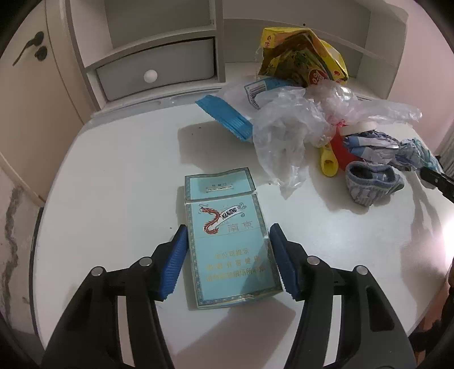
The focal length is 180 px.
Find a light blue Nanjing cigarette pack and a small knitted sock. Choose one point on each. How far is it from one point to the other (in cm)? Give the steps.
Light blue Nanjing cigarette pack: pixel (227, 241), depth ~ 11.4 cm
Small knitted sock: pixel (371, 182), depth ~ 12.2 cm
Offset across the image ~ 14.0 cm
Depth offset = 12.2 - 11.4 = 0.8 cm
Straight-line distance = sqrt(offset across the image**2 + depth offset**2) = sqrt(14.0**2 + 0.8**2) = 14.0 cm
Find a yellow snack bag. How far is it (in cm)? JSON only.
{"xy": [301, 56], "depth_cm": 12.9}
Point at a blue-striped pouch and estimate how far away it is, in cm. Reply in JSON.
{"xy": [227, 116], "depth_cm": 14.6}
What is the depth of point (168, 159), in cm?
18.3
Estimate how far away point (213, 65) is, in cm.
28.0
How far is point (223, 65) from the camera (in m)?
0.27
